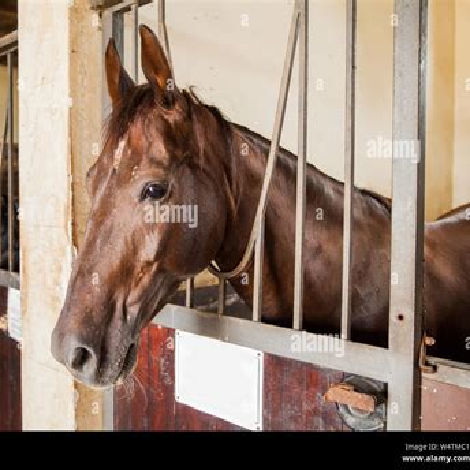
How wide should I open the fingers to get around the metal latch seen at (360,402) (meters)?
0.11 metres.
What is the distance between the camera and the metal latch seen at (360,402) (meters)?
1.34 metres.
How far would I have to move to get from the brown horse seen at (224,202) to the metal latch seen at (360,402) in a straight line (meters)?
0.54 metres.
